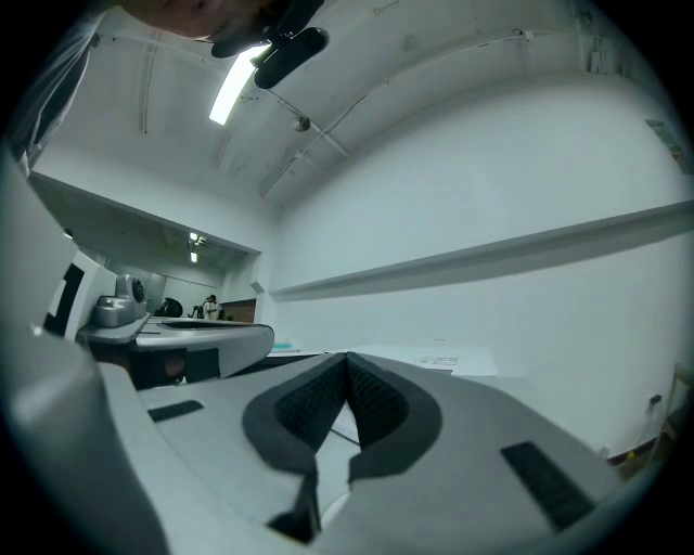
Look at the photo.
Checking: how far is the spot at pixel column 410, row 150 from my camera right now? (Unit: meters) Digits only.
1.16
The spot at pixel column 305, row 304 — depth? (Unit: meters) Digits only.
1.84
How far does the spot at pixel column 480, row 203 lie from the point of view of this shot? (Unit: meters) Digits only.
0.75
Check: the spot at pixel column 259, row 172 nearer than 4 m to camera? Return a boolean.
True
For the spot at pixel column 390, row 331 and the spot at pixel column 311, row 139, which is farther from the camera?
spot at pixel column 311, row 139
